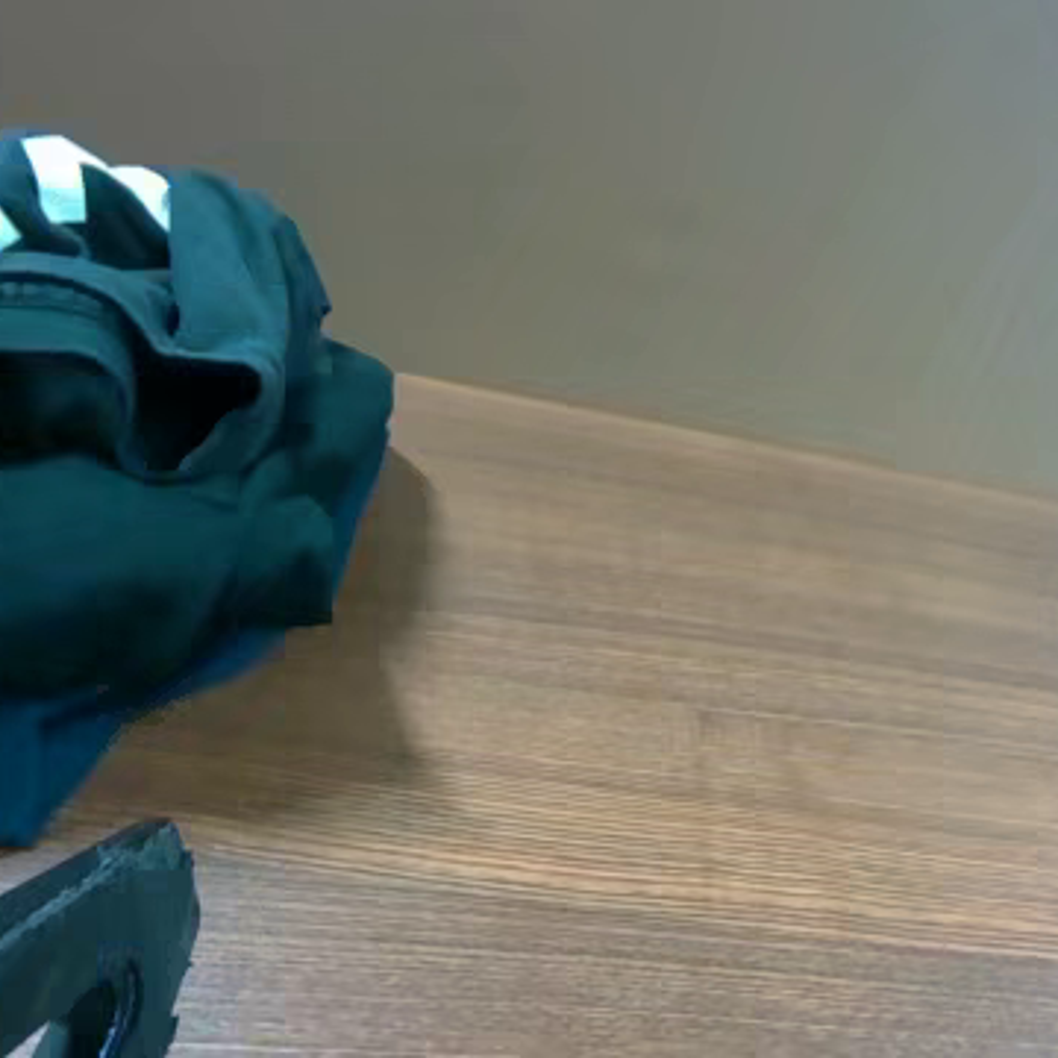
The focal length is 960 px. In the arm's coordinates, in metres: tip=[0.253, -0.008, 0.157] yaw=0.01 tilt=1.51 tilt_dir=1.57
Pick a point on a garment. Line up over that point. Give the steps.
Garment: at (57, 424)
Spot straight below the gripper: below the picture
Error right in the picture ≈ -0.164 m
Error up in the picture ≈ 0.190 m
Picture right, in the arm's axes = (cos(yaw), sin(yaw)) = (cos(0.01), sin(0.01)) = (1.000, 0.010)
Picture up, in the arm's axes = (-sin(yaw), cos(yaw)) = (-0.010, 1.000)
Move = error right * picture right + error up * picture up = -0.164 * (1.000, 0.010) + 0.190 * (-0.010, 1.000) = (-0.166, 0.188) m
Goal = tip + move = (0.253, -0.008) + (-0.166, 0.188) = (0.087, 0.180) m
Distance to move = sqrt((-0.166)^2 + 0.188^2) = 0.251 m
Lined up to begin with (within 0.02 m)? 0.251 >= 0.02, so no
